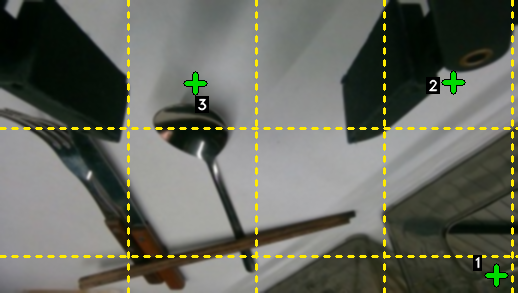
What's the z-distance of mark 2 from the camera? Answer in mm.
Its depth is about 132mm.
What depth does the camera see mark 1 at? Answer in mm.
About 120mm from the camera.
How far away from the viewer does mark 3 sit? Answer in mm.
Mark 3 sits about 140mm away.
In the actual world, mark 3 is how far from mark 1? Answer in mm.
Approximately 170mm.
